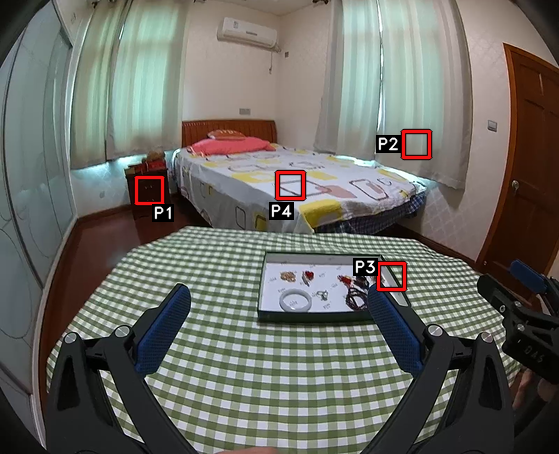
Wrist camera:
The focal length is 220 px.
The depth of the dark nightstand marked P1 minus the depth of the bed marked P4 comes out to 33.0 inches.
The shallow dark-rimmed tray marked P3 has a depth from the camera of 19.0 inches.
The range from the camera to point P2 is 55.5 inches.
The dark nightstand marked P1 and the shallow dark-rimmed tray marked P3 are 84.9 inches apart.
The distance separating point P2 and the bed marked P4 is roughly 48.7 inches.
